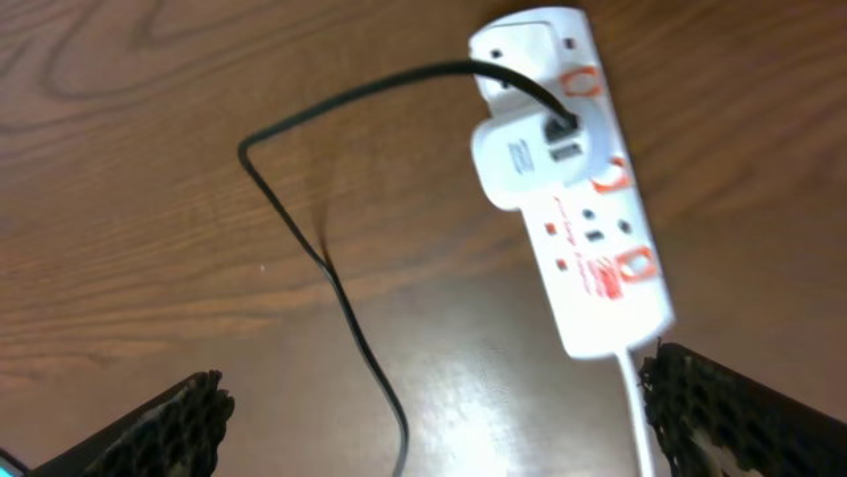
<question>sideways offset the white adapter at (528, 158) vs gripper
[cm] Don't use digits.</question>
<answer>Right by six centimetres.</answer>
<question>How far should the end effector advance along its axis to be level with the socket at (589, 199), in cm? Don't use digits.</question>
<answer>Sixteen centimetres.</answer>
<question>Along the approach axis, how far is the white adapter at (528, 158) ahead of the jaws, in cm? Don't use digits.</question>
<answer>Fifteen centimetres.</answer>
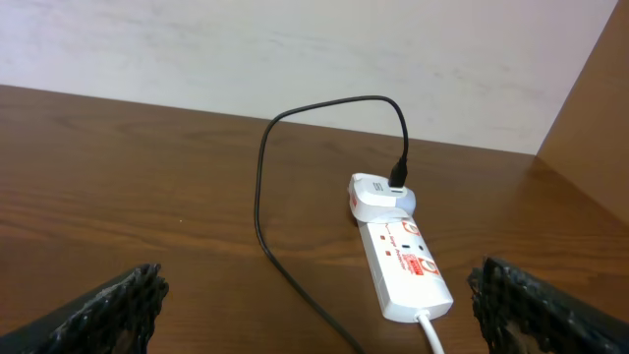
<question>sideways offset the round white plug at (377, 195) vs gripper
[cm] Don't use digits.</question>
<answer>Right by seven centimetres.</answer>
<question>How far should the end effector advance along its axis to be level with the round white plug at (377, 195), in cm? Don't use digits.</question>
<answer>Twenty-three centimetres.</answer>
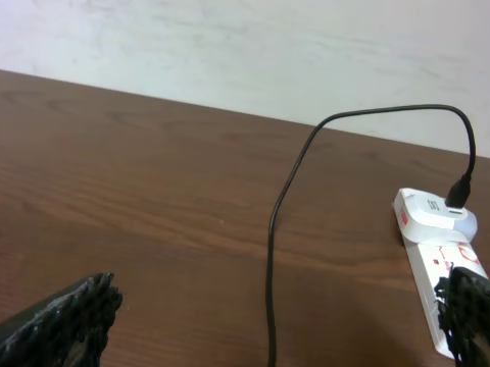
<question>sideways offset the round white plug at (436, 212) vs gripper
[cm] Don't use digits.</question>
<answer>Right by sixteen centimetres.</answer>
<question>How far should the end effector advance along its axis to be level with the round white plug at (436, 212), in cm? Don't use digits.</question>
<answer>Twenty centimetres.</answer>
